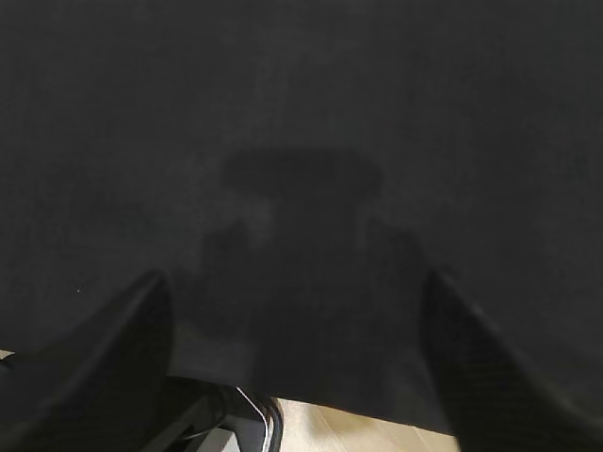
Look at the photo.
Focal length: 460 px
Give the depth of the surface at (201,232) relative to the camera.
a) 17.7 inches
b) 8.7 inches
b) 8.7 inches
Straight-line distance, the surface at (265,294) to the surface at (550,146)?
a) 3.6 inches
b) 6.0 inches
b) 6.0 inches
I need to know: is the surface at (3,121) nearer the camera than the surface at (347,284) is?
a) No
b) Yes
a) No
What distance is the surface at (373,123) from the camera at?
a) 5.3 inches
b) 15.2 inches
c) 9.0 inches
c) 9.0 inches
